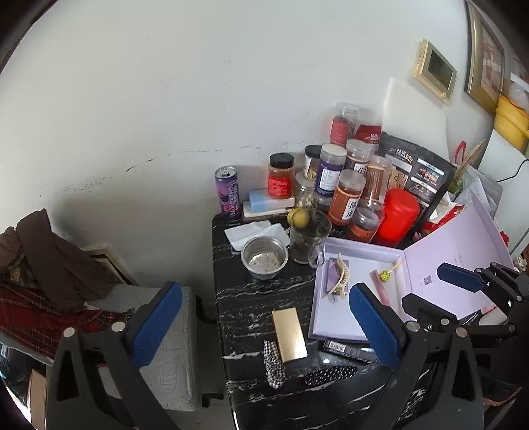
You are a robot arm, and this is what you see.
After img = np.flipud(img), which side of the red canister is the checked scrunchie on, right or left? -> left
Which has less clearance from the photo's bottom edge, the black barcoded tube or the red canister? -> the black barcoded tube
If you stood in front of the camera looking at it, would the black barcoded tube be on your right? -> no
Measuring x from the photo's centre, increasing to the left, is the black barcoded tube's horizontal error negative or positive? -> negative
